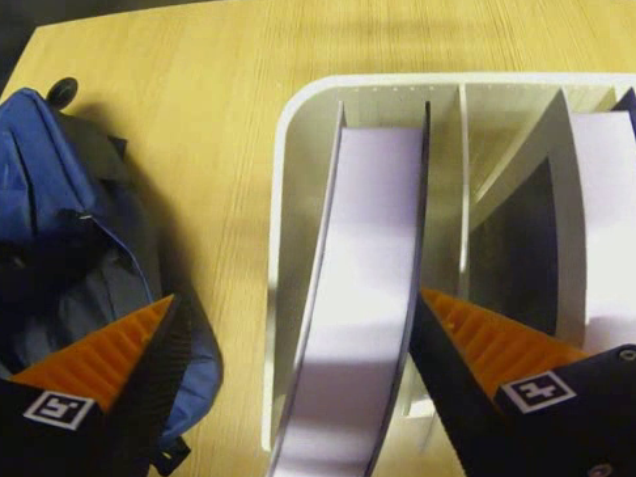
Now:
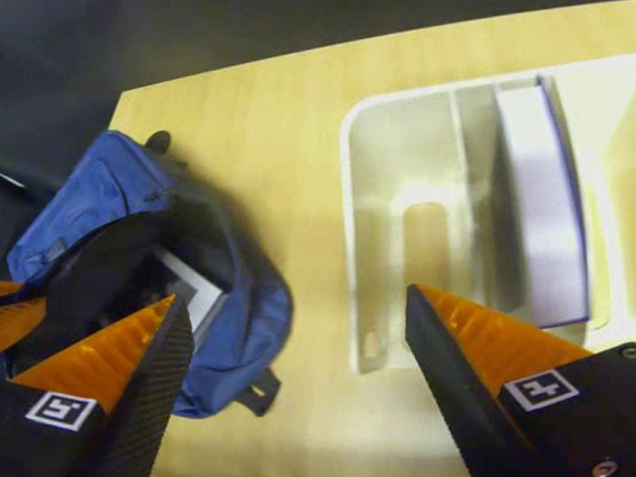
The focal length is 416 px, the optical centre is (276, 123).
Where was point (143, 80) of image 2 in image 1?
[57, 16]
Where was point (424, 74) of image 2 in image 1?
[396, 44]
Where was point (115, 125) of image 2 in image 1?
[23, 68]
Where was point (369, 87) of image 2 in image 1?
[324, 52]
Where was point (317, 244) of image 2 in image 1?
[237, 249]
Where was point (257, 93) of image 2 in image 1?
[185, 45]
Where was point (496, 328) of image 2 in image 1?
on the gripper
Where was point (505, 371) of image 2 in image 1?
on the gripper
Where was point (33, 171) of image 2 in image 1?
out of view
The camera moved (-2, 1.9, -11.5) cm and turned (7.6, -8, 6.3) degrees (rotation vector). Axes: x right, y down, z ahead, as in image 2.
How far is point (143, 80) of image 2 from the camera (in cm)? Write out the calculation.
In image 1: (57, 16)
Lens distortion: too large to triangulate
Estimated depth ≈ 70.8 cm
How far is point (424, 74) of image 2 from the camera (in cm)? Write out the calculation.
In image 1: (396, 44)
Lens distortion: too large to triangulate
Estimated depth ≈ 53.2 cm
